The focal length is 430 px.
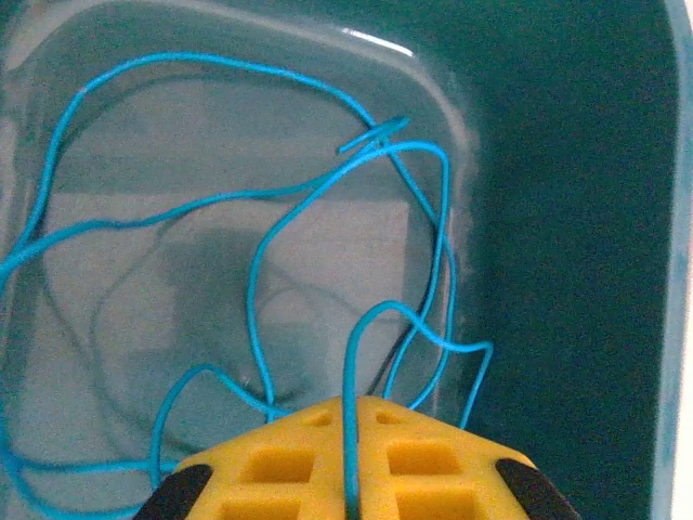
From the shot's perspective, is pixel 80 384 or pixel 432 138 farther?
pixel 432 138

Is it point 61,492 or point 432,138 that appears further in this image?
point 432,138

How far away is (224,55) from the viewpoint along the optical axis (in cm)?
12.0

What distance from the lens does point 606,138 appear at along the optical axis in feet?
0.332

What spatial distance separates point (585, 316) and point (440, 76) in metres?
0.084

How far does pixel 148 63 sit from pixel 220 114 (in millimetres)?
22

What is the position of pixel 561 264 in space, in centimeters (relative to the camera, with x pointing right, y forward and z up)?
(5.6, 11.0, -0.1)

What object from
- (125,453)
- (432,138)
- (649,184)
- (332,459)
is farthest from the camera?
(432,138)

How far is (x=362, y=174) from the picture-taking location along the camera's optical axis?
132 millimetres

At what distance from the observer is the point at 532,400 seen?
0.114m

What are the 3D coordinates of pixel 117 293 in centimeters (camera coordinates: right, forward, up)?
(-6.1, 11.3, -0.9)

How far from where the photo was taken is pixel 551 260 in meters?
0.113

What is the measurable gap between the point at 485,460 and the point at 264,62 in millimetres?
115

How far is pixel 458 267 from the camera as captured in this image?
5.49 inches

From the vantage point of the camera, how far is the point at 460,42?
12.4cm

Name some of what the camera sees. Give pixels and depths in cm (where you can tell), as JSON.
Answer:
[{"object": "tray", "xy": [562, 163], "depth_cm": 11.3}, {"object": "blue cable", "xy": [348, 367]}]

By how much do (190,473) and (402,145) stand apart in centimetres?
10.5

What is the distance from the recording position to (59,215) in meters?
0.109
